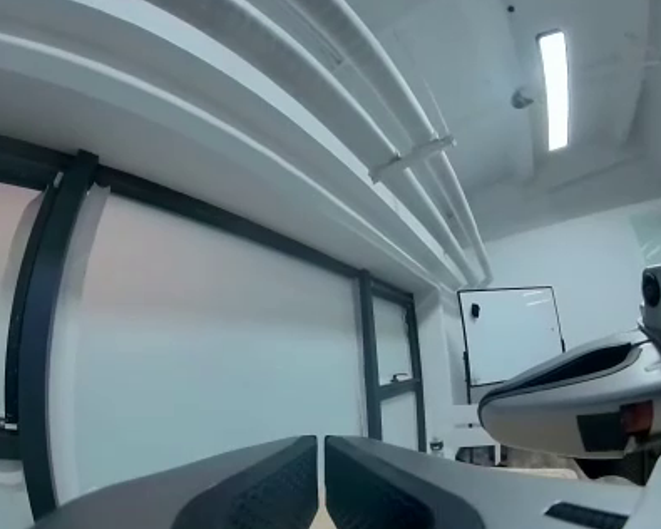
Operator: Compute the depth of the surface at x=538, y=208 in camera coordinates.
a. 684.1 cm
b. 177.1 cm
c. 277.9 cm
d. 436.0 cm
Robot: c.
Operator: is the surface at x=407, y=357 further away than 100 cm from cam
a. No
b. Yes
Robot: b.
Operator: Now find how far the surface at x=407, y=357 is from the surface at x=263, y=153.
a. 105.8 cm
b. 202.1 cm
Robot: b.
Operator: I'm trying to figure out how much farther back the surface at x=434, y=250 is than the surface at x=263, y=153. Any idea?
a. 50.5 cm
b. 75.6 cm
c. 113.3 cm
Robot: c.
